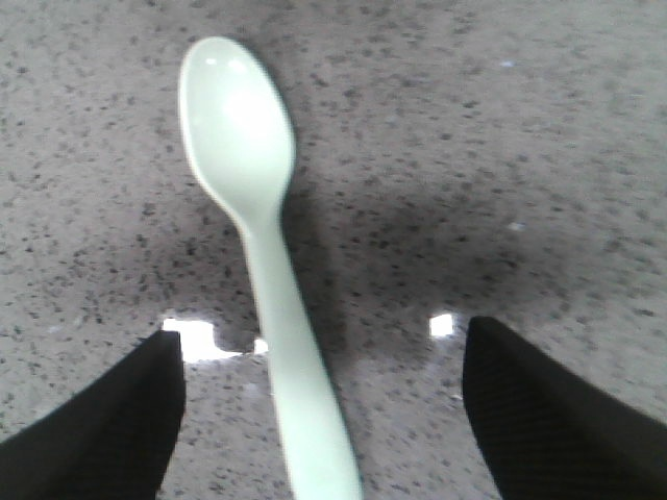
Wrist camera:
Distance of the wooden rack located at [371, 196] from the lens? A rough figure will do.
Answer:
This photo doesn't show any wooden rack.
